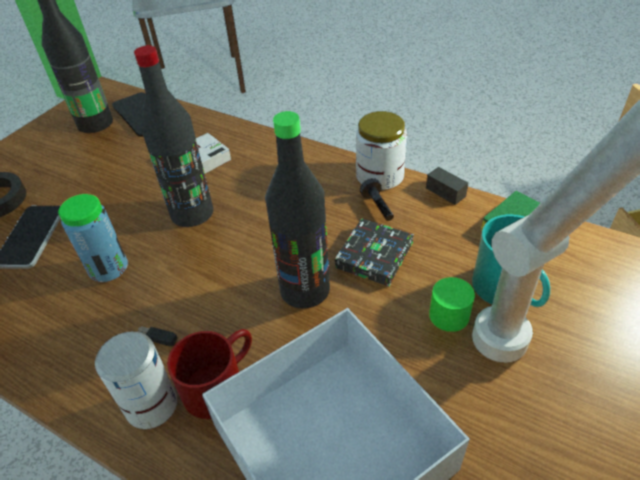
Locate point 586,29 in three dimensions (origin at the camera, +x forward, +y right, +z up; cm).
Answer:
(303.1, 144.6, 114.2)

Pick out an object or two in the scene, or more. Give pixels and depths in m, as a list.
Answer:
- phone (29, 237): 0.942 m
- bottle (172, 146): 0.835 m

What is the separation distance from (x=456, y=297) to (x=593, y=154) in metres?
0.314

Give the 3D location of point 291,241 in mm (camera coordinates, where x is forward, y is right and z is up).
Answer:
(718, -37, -2)

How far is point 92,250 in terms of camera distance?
2.682ft

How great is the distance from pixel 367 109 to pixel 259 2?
140.3cm

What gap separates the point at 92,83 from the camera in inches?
43.67

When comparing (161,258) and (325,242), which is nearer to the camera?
(325,242)

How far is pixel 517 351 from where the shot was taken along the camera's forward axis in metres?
0.719

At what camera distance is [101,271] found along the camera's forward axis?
85.0 centimetres

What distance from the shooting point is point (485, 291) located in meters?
0.799

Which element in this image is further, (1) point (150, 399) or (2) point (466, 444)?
(1) point (150, 399)

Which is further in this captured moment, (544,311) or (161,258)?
(161,258)

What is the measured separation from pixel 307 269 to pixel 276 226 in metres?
0.083

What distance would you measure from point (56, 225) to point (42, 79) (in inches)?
93.26

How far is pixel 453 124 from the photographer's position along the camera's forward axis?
2472mm

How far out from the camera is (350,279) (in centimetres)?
85.2

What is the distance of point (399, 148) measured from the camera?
36.85 inches
